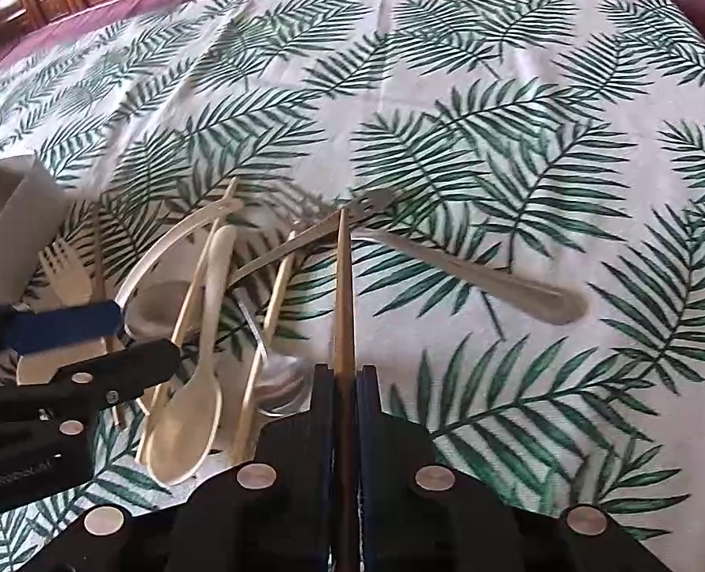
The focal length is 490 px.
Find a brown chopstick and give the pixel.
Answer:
[344,297]

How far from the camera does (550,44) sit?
13.42 inches

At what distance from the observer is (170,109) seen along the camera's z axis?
390mm

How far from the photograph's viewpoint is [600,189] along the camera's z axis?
0.812 feet

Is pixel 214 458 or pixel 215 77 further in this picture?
pixel 215 77

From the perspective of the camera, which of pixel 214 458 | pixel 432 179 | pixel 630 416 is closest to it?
pixel 630 416

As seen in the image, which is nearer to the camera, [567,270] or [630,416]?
[630,416]

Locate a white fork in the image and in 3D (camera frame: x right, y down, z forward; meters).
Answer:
(66,273), at (-0.189, -0.006, 0.285)

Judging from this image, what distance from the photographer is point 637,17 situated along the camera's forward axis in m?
0.350

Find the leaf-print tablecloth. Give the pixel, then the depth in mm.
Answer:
(506, 107), 302 mm

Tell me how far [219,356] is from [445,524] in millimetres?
183

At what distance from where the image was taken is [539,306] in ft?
0.709

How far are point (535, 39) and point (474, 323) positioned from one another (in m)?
0.274

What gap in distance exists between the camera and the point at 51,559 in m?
0.056

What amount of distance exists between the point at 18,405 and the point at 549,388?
198 mm

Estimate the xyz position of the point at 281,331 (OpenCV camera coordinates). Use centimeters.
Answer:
(-3.5, 2.3, 23.8)

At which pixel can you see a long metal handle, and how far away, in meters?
[506, 285], 0.226 meters

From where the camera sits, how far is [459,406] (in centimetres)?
19.8

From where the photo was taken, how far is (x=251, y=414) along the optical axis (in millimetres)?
215

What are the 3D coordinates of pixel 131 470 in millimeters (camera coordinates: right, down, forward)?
(-107, 91, 208)

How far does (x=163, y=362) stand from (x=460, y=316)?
132 mm
